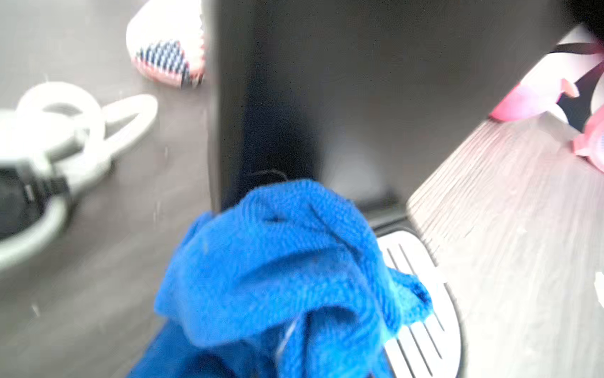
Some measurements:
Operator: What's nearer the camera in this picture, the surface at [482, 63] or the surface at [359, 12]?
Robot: the surface at [359, 12]
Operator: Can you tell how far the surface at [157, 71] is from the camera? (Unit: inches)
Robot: around 7.2 inches
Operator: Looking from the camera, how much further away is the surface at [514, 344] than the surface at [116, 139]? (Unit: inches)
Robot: around 0.9 inches
